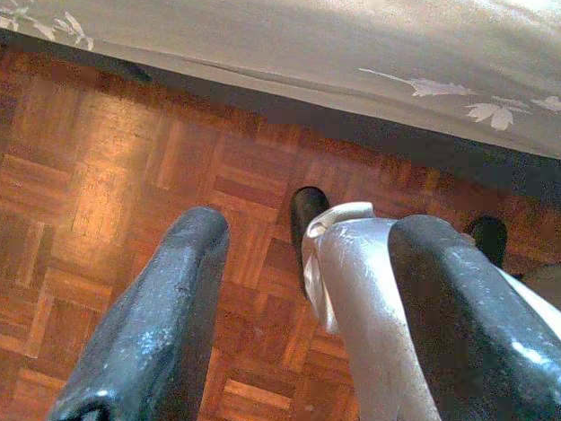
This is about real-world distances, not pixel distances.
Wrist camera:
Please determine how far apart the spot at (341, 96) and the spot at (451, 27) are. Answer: ~5.2 inches
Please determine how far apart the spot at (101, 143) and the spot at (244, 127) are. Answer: ~10.4 inches
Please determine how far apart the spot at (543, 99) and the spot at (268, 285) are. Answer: ~20.1 inches
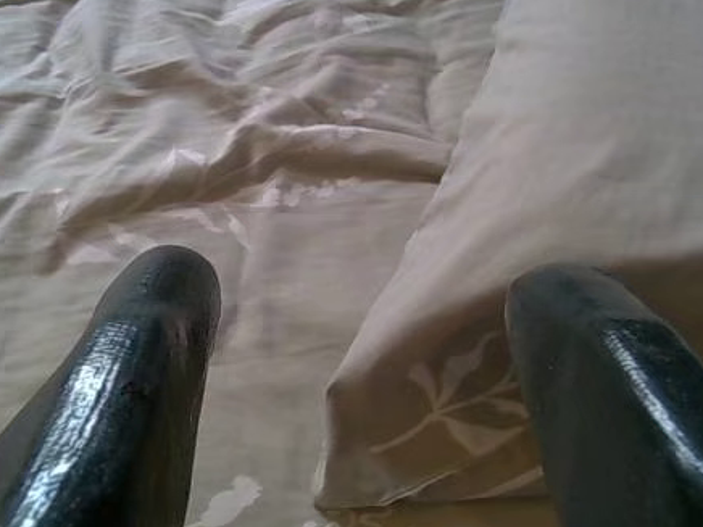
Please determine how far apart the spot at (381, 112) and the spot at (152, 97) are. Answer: ~6.5 inches
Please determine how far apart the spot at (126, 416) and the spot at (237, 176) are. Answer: ~14.4 inches
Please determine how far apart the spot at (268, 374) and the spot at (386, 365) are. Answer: ~3.1 inches
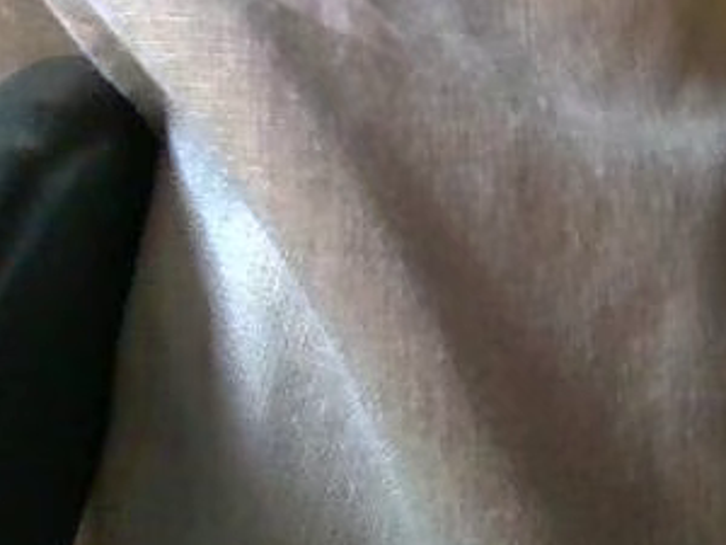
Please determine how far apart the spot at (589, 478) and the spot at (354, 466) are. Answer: ~0.7 inches
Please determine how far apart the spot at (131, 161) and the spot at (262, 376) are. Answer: ~0.8 inches
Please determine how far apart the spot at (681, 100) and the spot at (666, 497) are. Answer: ~1.3 inches
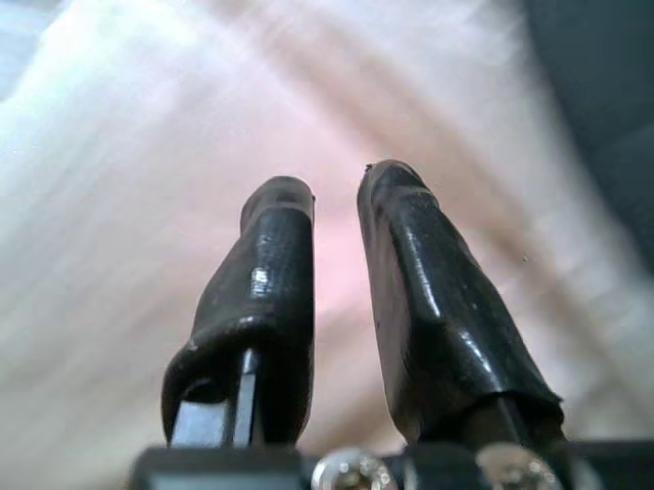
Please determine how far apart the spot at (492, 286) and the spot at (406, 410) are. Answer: ~0.9 inches
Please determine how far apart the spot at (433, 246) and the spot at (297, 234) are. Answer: ~0.8 inches
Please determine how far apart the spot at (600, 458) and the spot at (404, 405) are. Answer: ~1.1 inches
